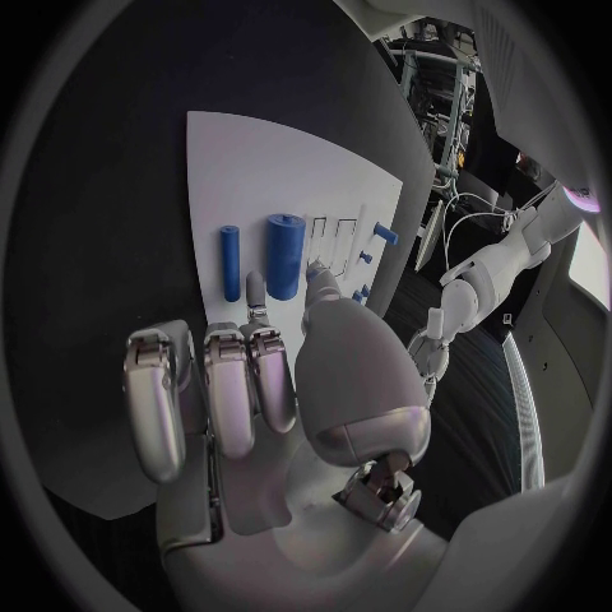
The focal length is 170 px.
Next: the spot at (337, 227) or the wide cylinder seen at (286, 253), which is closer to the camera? The wide cylinder seen at (286, 253) is closer.
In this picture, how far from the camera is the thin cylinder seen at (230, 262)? I'd estimate 12.1 cm.
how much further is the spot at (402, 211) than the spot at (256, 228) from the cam 23.3 cm farther.
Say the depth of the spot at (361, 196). Somewhere near 22.0 cm.
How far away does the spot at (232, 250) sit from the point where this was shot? I'd say 11.8 cm.
